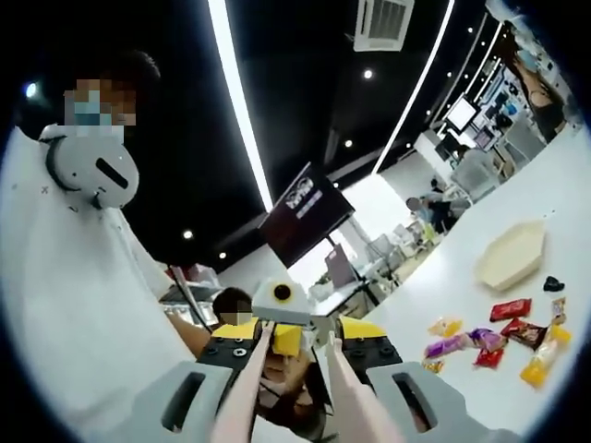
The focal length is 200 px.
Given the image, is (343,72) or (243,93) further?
(343,72)

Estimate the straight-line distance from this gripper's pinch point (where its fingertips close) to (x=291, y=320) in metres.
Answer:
0.126

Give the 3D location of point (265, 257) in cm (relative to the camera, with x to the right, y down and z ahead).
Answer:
(-82.4, 72.4, 473.6)

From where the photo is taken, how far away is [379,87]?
8.575 feet

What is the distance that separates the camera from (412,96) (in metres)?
2.716

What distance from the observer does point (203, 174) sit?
2.502 meters

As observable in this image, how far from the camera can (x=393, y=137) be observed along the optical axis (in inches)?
154.38

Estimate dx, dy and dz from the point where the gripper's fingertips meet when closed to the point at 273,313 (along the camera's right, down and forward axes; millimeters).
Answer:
(-44, 55, 109)

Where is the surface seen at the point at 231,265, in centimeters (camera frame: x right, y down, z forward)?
(-174.1, 94.8, 477.1)

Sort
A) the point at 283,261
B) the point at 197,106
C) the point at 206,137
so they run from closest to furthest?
the point at 283,261
the point at 197,106
the point at 206,137

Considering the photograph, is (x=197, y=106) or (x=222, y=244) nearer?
(x=197, y=106)

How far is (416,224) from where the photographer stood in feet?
13.067

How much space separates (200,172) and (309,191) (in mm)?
2096

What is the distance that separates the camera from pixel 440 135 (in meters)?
4.402

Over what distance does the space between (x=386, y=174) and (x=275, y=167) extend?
380.5cm

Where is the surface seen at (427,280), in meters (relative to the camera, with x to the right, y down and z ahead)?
(0.474, 0.191, 0.594)

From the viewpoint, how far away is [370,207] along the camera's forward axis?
5.220m

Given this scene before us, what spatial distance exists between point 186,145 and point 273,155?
4.809 feet

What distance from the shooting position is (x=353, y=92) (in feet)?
8.355

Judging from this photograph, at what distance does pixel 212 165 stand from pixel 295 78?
1.624 meters

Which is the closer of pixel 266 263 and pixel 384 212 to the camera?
pixel 266 263

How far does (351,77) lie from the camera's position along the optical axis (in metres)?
2.239

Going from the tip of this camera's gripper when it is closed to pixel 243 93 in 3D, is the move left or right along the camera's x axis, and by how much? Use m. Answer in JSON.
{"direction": "left", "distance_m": 0.504}

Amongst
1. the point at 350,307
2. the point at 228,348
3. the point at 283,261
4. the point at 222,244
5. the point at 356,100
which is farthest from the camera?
the point at 222,244

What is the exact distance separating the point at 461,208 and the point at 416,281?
2132 millimetres

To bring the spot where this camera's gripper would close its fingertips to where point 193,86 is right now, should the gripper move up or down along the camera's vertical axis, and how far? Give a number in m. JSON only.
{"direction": "up", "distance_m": 1.493}

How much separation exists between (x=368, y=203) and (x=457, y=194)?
9.275 feet
